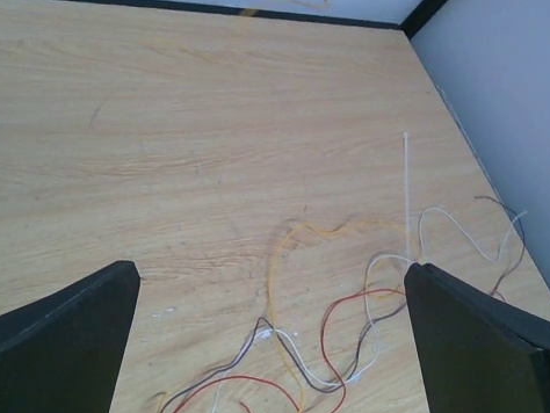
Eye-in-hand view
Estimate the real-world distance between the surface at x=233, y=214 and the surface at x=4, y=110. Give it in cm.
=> 26.0cm.
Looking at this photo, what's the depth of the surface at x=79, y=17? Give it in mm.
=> 551mm.
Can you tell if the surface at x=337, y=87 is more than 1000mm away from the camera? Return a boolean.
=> False
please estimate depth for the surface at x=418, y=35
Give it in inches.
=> 37.8in.
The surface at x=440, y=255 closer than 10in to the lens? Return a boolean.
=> False
